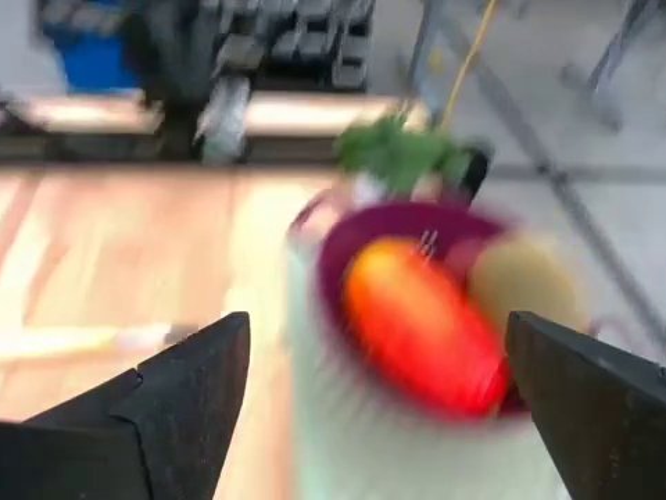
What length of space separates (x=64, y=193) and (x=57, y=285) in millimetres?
147

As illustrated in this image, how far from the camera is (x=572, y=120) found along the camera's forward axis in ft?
8.539

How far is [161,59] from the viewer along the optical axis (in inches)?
13.17

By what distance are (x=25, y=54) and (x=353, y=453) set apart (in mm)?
2762

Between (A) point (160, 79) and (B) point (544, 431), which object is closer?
(B) point (544, 431)

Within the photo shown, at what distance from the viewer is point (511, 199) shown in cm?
204.8

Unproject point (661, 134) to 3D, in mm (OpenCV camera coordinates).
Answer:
(1923, -679, 2613)

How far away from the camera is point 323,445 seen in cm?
24.9

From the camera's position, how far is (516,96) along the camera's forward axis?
2.722m

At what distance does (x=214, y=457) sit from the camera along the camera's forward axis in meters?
0.084

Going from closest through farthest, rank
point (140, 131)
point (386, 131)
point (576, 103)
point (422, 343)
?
point (422, 343), point (386, 131), point (140, 131), point (576, 103)

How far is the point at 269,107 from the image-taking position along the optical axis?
0.723 meters

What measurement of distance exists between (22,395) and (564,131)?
2.752 meters

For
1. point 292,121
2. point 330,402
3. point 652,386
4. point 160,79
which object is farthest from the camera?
point 292,121

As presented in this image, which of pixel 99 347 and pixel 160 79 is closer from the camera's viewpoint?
pixel 160 79

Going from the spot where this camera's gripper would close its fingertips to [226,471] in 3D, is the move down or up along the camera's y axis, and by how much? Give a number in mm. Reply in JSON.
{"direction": "down", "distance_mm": 166}

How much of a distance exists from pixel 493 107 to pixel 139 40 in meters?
2.597

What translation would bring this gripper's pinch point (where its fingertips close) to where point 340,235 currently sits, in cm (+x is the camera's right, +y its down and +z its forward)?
(-0.6, -2.8, 15.6)

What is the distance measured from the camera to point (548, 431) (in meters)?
0.089

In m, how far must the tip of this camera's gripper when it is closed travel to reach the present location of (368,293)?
0.135

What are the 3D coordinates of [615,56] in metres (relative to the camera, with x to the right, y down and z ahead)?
(1.622, -1.112, 2.565)

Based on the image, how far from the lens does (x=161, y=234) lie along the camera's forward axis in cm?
53.5

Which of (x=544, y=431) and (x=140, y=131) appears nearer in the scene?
(x=544, y=431)

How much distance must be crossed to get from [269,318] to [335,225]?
0.238m

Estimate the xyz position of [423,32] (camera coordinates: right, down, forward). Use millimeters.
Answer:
(505, -1207, 2496)

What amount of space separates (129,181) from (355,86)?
184.9 cm

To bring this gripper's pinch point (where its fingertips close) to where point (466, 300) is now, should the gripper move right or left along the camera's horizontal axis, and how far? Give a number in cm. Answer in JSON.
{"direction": "right", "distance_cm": 6.2}
